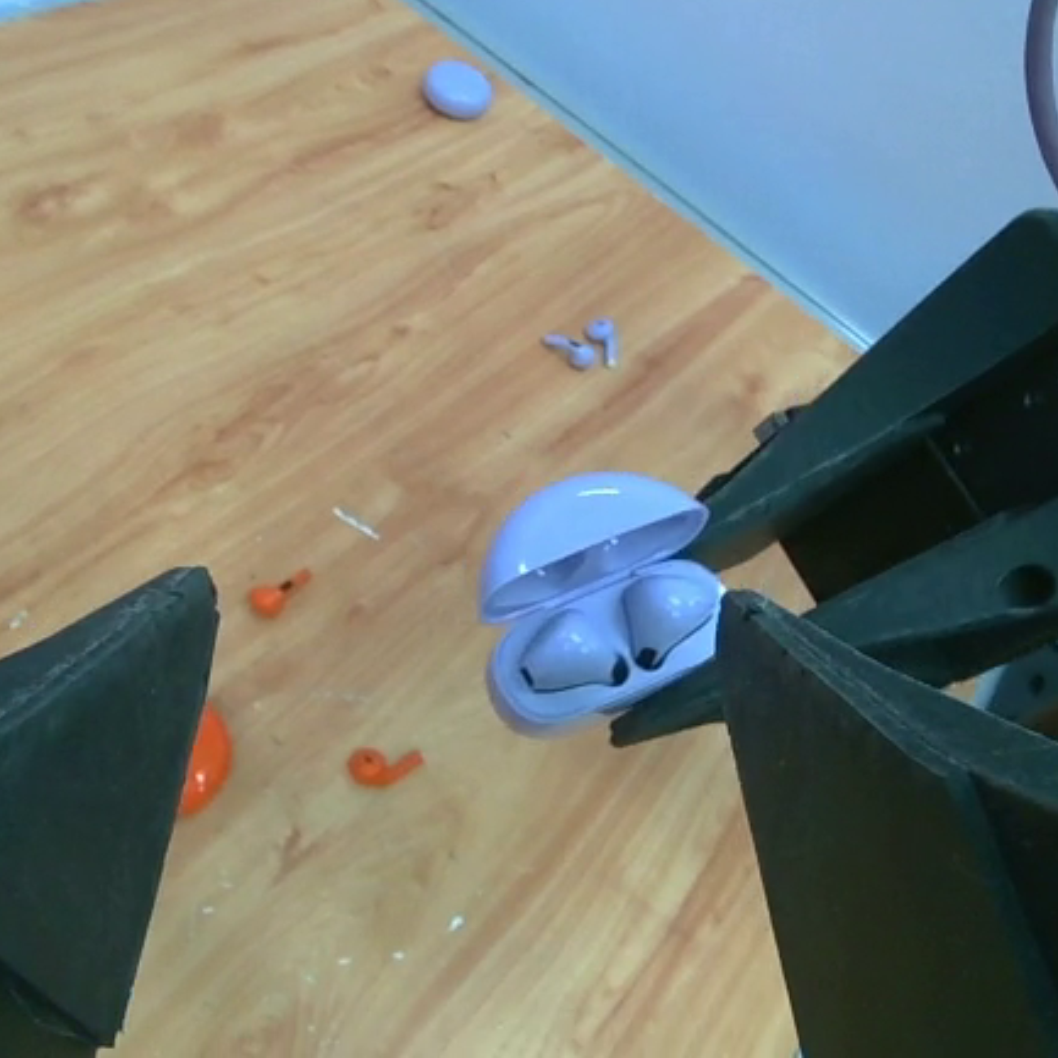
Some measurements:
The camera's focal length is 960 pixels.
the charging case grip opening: 45 mm.
